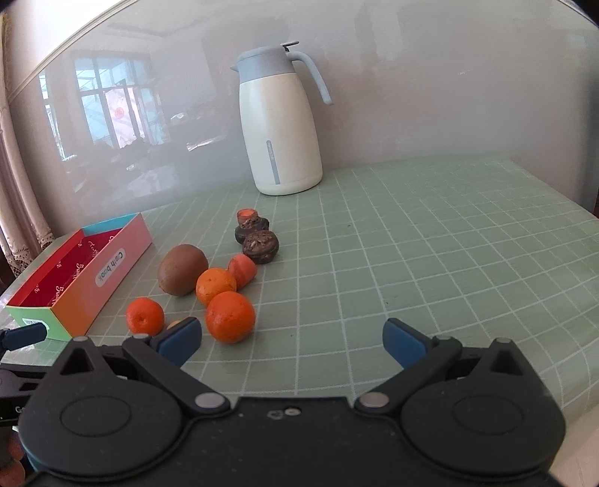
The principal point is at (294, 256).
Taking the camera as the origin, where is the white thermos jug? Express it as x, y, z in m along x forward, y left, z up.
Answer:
0.409, 0.025, 0.210
